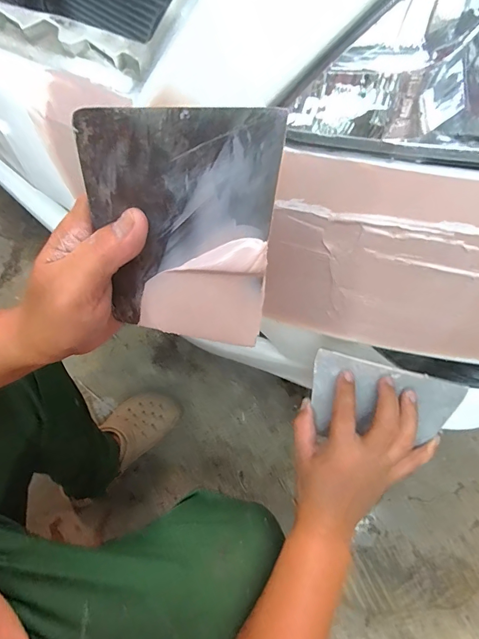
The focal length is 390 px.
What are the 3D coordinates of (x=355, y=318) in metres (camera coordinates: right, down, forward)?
(0.111, 0.002, 0.390)

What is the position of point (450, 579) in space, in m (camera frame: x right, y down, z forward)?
(0.389, 0.484, 0.711)

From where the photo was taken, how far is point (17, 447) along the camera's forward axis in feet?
1.333

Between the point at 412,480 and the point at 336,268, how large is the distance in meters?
0.648

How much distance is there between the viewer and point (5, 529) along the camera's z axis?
0.379 meters

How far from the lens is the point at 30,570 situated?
1.208ft

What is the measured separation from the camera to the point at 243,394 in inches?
34.84

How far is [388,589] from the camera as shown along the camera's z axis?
707mm

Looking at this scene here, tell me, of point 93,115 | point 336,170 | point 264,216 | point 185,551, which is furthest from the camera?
point 185,551

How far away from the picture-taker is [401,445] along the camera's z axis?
0.368 m

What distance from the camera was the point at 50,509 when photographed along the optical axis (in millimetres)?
751

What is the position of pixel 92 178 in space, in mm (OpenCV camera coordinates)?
(-74, -70, 200)

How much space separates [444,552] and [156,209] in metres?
0.845

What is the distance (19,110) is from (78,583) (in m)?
0.481

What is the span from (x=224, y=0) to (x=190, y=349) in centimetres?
75.3

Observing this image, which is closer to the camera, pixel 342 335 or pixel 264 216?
pixel 264 216

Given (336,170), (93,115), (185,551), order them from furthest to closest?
(185,551), (336,170), (93,115)

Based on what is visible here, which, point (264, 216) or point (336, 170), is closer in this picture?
point (264, 216)

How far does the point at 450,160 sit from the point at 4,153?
1.625 ft

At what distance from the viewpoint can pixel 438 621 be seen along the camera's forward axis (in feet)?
2.229

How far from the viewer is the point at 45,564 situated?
1.228 feet

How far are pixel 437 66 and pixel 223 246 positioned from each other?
6.54 inches
